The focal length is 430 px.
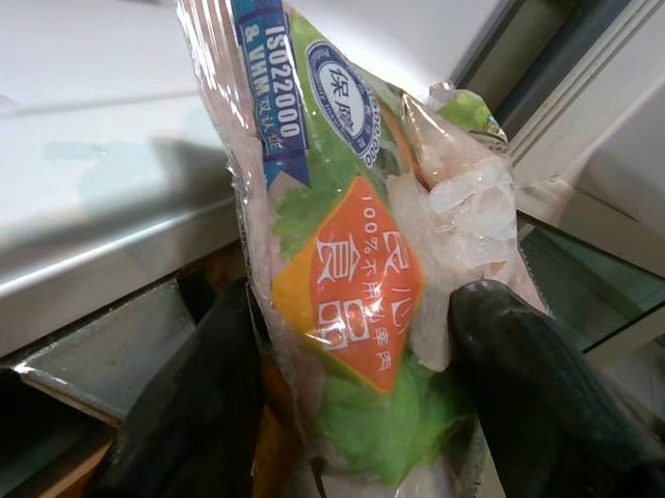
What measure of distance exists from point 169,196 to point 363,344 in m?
0.057

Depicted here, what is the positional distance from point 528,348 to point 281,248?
4.4 cm

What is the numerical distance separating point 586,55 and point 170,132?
174 millimetres

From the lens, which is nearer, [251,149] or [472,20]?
[251,149]

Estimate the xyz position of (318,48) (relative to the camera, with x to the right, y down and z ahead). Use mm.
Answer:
(-3, -37, 75)

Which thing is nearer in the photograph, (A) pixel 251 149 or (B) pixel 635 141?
(A) pixel 251 149

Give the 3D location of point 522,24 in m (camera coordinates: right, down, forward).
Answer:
(0.084, -0.103, 0.185)

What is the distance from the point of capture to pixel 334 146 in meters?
0.070

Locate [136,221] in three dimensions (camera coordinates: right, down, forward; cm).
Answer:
(-4.1, -0.6, 8.6)

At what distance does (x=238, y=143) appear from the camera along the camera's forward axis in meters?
0.067

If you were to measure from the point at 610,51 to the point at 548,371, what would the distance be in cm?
16.9

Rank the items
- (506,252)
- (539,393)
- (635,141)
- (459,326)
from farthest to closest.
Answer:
(635,141), (506,252), (459,326), (539,393)

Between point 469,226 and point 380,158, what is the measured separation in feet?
0.125

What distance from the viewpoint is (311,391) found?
0.067m

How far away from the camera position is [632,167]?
0.182m

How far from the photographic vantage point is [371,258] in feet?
0.227

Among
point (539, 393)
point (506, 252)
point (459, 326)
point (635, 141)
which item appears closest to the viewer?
point (539, 393)

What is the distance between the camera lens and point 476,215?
113 millimetres

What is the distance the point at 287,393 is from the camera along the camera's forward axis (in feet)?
0.232

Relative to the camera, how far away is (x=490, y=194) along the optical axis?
0.116m

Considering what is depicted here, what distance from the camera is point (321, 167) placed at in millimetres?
67
